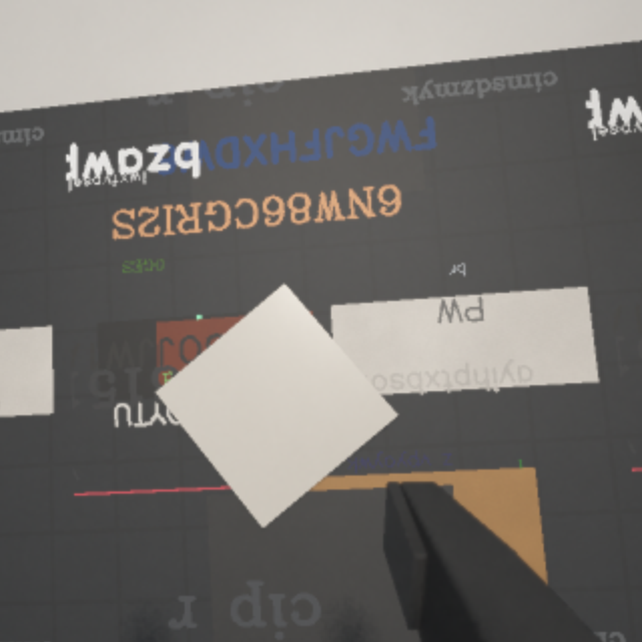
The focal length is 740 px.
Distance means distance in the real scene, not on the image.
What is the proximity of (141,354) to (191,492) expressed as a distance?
0.062 meters

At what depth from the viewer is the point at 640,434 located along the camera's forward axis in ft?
0.993

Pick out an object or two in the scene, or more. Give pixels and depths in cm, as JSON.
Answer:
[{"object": "tile", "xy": [275, 404], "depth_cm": 30.4}]

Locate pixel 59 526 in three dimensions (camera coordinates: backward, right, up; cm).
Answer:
(-30.1, -11.1, -8.7)

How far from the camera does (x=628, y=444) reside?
302mm

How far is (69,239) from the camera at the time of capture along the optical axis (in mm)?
316

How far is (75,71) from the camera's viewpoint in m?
0.329

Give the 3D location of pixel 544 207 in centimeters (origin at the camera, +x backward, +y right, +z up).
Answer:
(-31.4, 9.0, 4.6)

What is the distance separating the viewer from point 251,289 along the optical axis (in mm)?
312

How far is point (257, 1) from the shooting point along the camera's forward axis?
33.1 cm

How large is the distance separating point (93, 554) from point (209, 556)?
0.162 feet

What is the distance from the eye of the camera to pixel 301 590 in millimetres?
297

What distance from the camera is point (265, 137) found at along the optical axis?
1.051 ft
